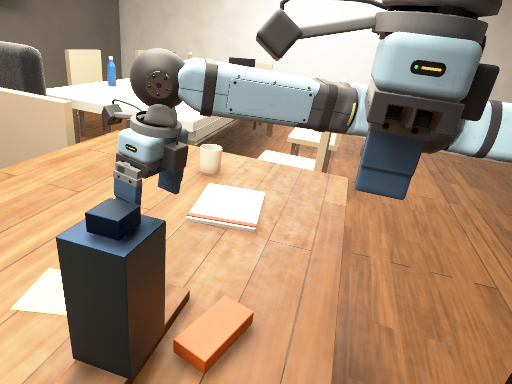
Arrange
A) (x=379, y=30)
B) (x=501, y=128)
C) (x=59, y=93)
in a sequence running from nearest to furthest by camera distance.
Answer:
(x=379, y=30) → (x=501, y=128) → (x=59, y=93)

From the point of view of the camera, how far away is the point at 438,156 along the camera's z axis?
4935 millimetres

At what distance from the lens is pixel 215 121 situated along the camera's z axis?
2342 mm

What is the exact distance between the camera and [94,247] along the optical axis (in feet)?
1.385

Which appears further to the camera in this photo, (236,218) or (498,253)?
(498,253)

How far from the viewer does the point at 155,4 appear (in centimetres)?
552.1

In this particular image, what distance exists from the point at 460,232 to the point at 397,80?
308.2cm

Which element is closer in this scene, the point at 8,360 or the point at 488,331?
the point at 8,360

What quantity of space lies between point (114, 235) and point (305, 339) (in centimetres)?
40.2

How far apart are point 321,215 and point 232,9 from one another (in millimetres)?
5057

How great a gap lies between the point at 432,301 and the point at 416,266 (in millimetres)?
341

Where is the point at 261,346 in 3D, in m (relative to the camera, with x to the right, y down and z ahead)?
(0.010, 0.275, 0.611)

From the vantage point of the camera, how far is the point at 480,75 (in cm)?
22.0

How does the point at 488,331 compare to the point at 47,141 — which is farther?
the point at 488,331

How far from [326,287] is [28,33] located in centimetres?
506.4

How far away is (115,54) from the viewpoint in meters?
5.861

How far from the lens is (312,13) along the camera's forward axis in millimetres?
4969

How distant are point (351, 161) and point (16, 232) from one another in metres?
3.843

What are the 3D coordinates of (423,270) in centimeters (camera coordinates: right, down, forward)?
(109.6, 51.4, 224.8)

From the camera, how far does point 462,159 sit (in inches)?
194.63

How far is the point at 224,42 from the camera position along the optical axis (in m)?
5.452

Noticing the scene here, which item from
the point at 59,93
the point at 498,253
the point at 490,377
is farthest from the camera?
the point at 498,253

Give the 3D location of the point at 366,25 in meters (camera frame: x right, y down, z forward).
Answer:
(0.074, -0.111, 0.229)
